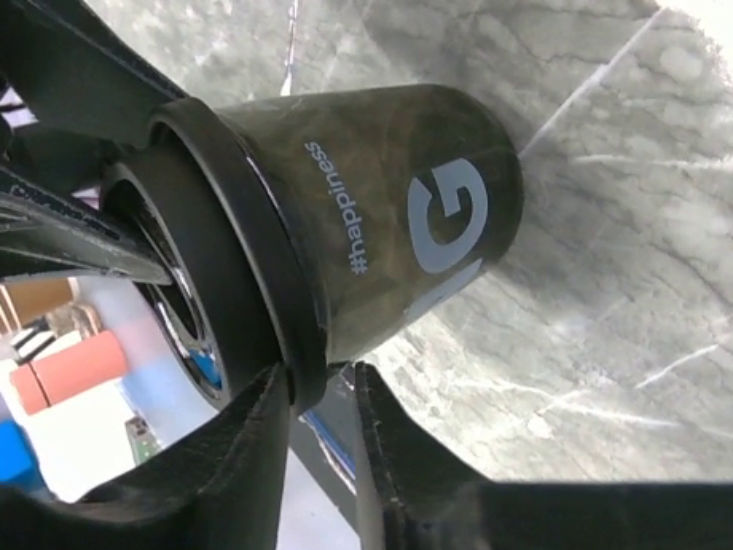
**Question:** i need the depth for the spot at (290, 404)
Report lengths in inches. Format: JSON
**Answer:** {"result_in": 6}

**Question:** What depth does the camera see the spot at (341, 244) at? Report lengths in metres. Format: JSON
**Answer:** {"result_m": 0.15}

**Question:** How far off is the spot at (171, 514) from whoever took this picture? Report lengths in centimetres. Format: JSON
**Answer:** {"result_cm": 6}

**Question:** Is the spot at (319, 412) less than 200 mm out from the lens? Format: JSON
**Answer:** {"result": false}

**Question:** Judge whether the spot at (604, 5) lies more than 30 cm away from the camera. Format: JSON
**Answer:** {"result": false}

